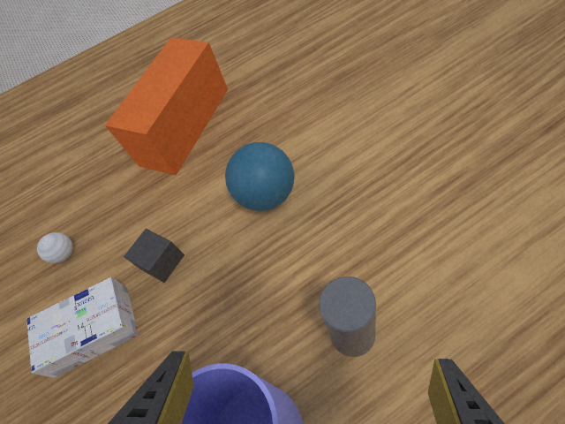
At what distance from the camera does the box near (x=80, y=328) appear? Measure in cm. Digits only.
35.3
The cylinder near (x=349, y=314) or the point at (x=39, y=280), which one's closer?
cylinder near (x=349, y=314)
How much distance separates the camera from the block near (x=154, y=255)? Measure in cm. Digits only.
37.1
